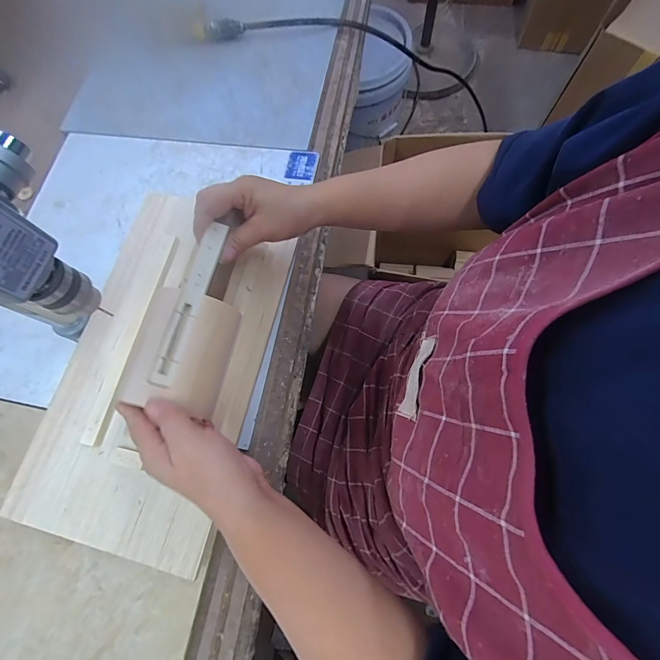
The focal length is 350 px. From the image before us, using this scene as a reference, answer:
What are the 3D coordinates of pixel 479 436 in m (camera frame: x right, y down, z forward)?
(0.080, 0.057, 0.186)

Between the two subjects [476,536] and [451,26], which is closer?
[476,536]

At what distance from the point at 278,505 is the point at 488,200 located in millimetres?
294

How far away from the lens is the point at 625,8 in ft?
2.081

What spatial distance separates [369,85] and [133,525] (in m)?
1.070

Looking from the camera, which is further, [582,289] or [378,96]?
[378,96]

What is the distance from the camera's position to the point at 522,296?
0.665ft

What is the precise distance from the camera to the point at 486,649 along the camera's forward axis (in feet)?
0.518

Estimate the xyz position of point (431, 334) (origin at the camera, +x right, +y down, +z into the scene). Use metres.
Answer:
(0.079, 0.003, 0.271)

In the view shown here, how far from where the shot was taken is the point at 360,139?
42.93 inches

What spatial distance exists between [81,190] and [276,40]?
379 millimetres

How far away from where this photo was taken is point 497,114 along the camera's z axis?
1.343 meters

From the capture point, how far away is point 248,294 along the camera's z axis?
376mm

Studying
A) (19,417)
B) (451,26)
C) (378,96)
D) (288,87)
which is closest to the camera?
(19,417)

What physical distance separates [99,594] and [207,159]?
1.742 feet

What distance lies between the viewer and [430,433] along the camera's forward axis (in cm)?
22.4

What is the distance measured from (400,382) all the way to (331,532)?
0.228 m

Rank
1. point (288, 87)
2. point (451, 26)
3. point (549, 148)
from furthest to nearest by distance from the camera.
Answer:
point (451, 26) > point (288, 87) > point (549, 148)

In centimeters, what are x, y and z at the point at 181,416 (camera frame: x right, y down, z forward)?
(-10.7, 6.2, 25.0)

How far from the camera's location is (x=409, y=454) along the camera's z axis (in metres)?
0.238

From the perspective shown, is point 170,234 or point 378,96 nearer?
point 170,234

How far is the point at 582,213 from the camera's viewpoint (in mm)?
182

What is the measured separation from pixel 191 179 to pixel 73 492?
0.406 m
